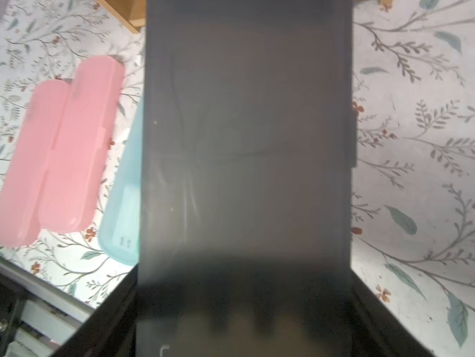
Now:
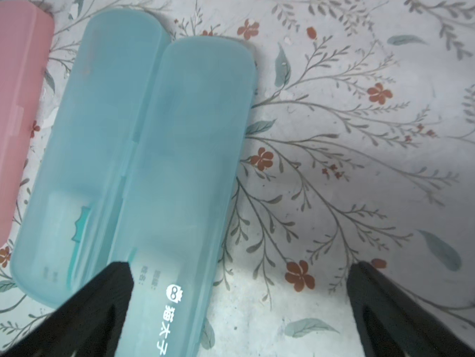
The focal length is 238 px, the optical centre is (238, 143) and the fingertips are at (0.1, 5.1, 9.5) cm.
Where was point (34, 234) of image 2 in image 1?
[114, 215]
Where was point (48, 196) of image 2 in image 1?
[124, 188]
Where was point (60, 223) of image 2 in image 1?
[132, 206]
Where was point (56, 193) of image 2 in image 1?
[129, 186]
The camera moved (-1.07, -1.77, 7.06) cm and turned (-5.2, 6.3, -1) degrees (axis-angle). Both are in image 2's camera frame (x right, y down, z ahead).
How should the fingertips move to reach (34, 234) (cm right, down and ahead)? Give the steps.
Match in image 1: (114, 215)
Lens distortion: small
Corrected for the turn = (114, 215) rotated by (5.2, -6.3, 1) degrees = (81, 193)
Parallax in x = 81 - 34 = 47 px
Pixels from centre = 81 - 238 = -157 px
Depth = (focal length * move right - pixels from centre * move ahead) / parallax = (238 * (-1.07) - (-157) * 7.06) / 47 = (-254.66 - (-1108.42)) / 47 = 853.76 / 47 = 18.2 cm
Right of the camera ≈ -15.7 cm
Down from the camera ≈ 6.5 cm
From the fingertips = (right, down, depth) - fingertips = (-15.7, 6.5, 18.2) - (0.1, 5.1, 9.5) = (-15.8, 1.4, 8.7) cm
Between the fingers? no
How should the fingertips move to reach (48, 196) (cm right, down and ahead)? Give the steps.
Match in image 1: (124, 188)
Lens distortion: small
Corrected for the turn = (124, 188) rotated by (5.2, -6.3, 1) degrees = (91, 166)
Parallax in x = 91 - 48 = 43 px
Pixels from centre = 91 - 238 = -147 px
Depth = (focal length * move right - pixels from centre * move ahead) / parallax = (238 * (-1.07) - (-147) * 7.06) / 43 = (-254.66 - (-1037.82)) / 43 = 783.16 / 43 = 18.2 cm
Right of the camera ≈ -14.6 cm
Down from the camera ≈ 3.8 cm
From the fingertips = (right, down, depth) - fingertips = (-14.6, 3.8, 18.2) - (0.1, 5.1, 9.5) = (-14.7, -1.3, 8.7) cm
Between the fingers? no
